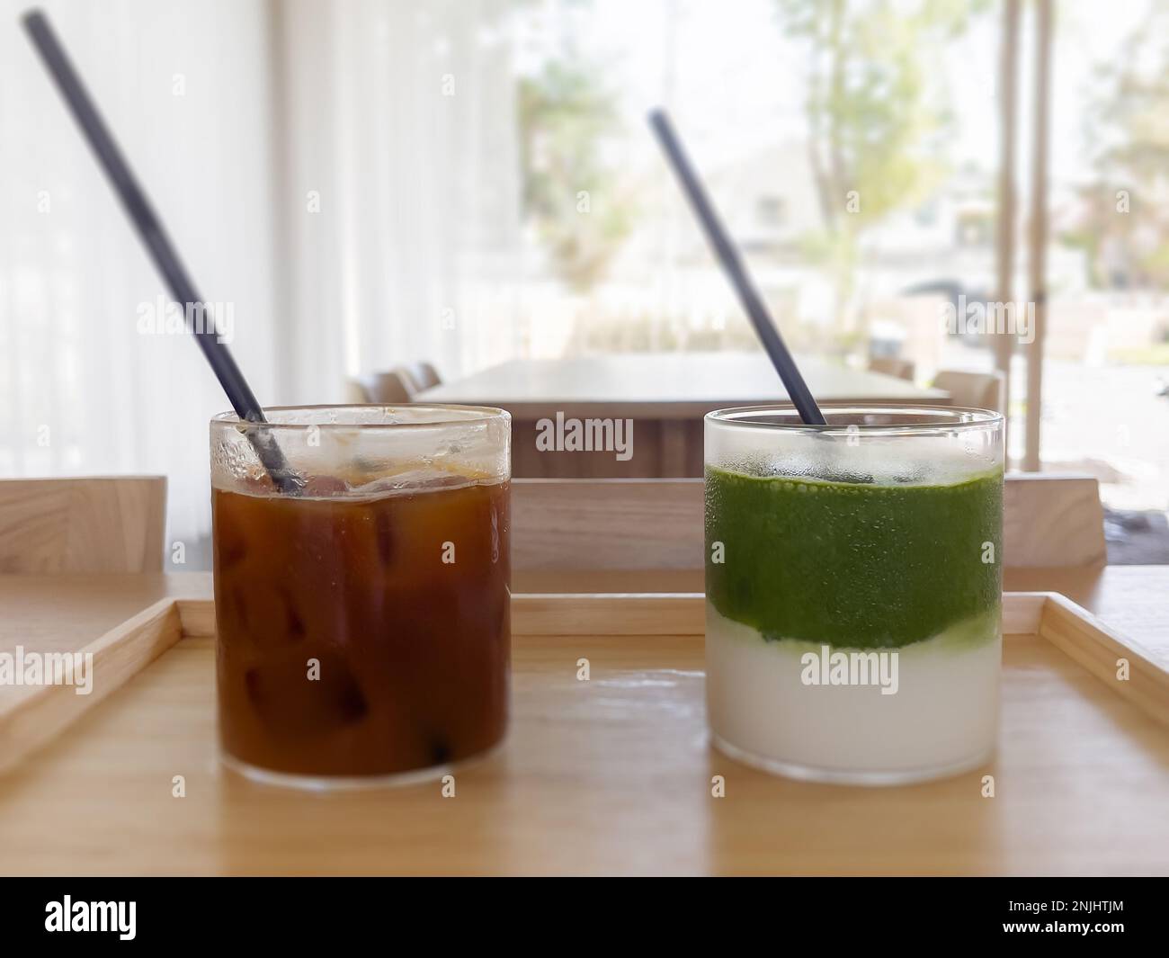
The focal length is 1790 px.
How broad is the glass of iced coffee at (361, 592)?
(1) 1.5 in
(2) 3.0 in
(2) 3.0 in
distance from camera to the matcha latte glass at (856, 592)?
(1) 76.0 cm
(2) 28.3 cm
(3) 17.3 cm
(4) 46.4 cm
(4) 46.4 cm
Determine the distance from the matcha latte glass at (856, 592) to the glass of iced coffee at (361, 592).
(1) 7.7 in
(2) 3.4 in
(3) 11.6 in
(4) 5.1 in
(4) 5.1 in
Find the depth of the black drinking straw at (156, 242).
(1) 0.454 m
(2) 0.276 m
(1) 0.454 m
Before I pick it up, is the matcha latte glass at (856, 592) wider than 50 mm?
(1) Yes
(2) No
(1) Yes
